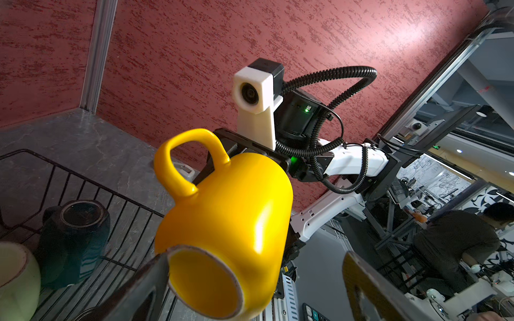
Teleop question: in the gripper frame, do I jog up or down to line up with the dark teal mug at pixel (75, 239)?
down
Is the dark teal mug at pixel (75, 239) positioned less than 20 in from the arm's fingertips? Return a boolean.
true
